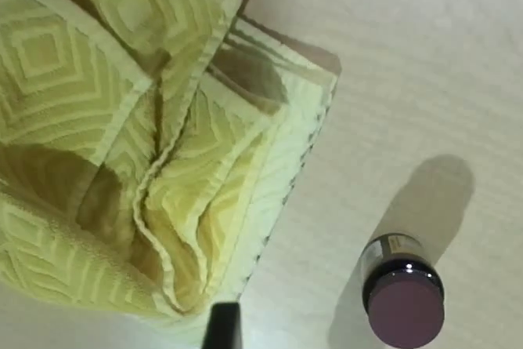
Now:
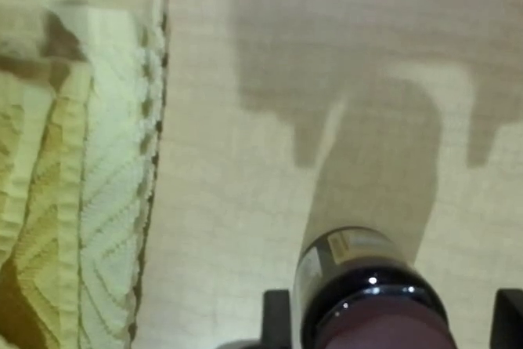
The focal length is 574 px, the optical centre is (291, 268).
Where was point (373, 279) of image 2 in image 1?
[409, 265]
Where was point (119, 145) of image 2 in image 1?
[290, 153]
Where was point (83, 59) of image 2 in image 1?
[286, 103]
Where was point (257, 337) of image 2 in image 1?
[328, 284]
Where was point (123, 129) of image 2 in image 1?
[296, 146]
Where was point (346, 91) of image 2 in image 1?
[424, 155]
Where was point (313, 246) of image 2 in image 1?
[378, 239]
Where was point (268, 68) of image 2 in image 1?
[383, 130]
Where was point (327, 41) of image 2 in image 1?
[422, 124]
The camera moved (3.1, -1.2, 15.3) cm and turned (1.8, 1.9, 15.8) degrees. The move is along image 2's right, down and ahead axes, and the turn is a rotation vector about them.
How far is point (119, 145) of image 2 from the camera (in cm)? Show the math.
Same point in image 1: (290, 153)
Lens distortion: small
Corrected for the turn = (290, 153) rotated by (-1.8, -1.9, -15.8) degrees = (243, 178)
Parallax in x = 243 - 119 = 124 px
Pixels from centre = 243 - 291 = -48 px
Depth = (focal length * move right - pixels from centre * move ahead) / parallax = (574 * 3.1 - (-48) * 15.3) / 124 = (1779.4 - (-734.4)) / 124 = 2513.8 / 124 = 20.3 cm
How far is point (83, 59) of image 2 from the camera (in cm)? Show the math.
Same point in image 1: (286, 103)
Lens distortion: small
Corrected for the turn = (286, 103) rotated by (-1.8, -1.9, -15.8) degrees = (225, 132)
Parallax in x = 225 - 83 = 142 px
Pixels from centre = 225 - 291 = -66 px
Depth = (focal length * move right - pixels from centre * move ahead) / parallax = (574 * 3.1 - (-66) * 15.3) / 142 = (1779.4 - (-1009.8)) / 142 = 2789.2 / 142 = 19.6 cm
